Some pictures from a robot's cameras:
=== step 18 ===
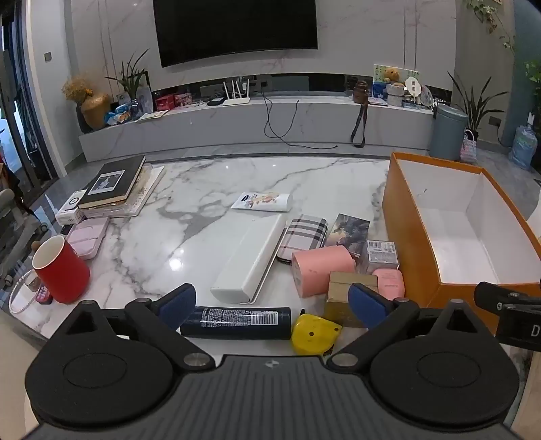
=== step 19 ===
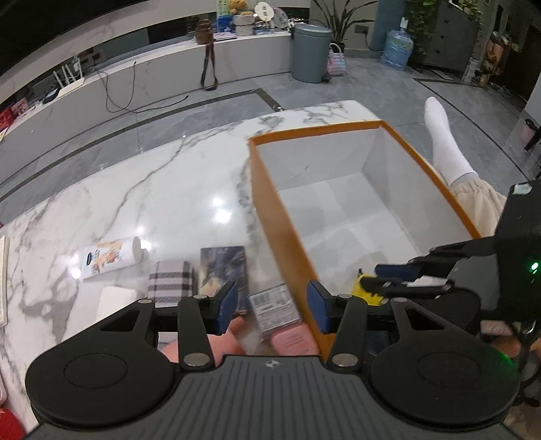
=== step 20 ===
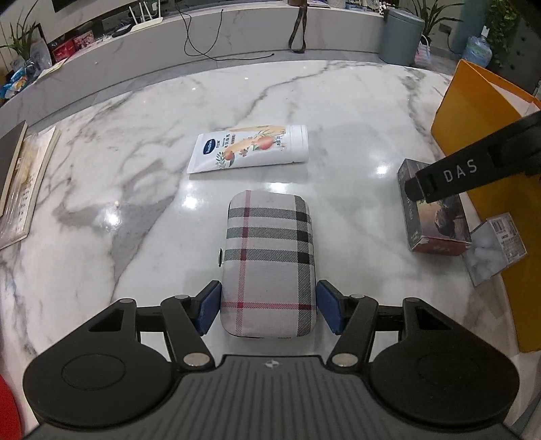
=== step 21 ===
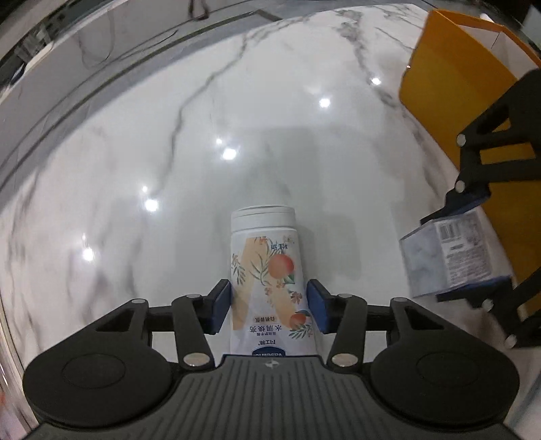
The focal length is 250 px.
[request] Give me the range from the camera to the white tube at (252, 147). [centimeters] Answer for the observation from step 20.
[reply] Approximately 21.3 cm.
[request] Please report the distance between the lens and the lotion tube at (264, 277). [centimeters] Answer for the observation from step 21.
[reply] About 13.0 cm.
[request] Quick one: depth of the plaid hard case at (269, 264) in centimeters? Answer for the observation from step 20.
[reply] It's roughly 15.1 cm from the lens.
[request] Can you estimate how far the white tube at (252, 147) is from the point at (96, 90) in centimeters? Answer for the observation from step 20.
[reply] I'd say 162.0 cm.
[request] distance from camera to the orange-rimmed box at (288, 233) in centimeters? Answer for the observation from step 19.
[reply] Maybe 23.8 cm.
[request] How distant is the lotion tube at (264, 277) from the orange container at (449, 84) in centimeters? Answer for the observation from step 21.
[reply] 20.7 cm
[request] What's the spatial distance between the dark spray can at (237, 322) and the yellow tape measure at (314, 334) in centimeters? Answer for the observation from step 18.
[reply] That's roughly 8.9 cm.
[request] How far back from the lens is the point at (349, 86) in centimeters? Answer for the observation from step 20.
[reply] 31.6 cm or so.
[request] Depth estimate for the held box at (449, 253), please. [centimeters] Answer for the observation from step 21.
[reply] Close to 11.3 cm.
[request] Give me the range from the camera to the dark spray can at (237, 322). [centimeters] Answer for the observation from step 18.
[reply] Its depth is about 27.0 cm.
